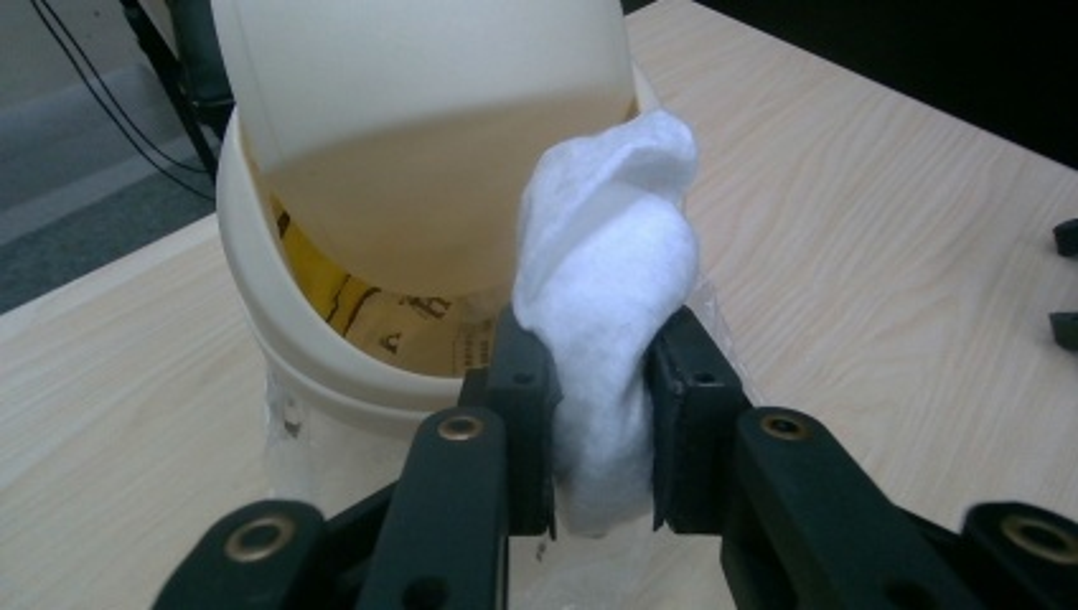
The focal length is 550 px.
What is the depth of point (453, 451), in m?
0.07
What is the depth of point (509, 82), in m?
0.12
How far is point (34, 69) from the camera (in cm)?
106.1
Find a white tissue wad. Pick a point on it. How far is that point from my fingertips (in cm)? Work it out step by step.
Where the fingertips would meet: at (589, 336), depth ≈ 11.2 cm
White tissue wad: at (611, 331), depth ≈ 8.5 cm
Ahead = object depth - fingertip depth = 8.5 - 11.2 = -2.7 cm
Right of the fingertips ≈ 0.1 cm
Down from the fingertips ≈ -0.2 cm
Total distance = sqrt(ahead^2 + right^2 + down^2) = sqrt((-2.7)^2 + 0.1^2 + (-0.2)^2) = 2.7 cm
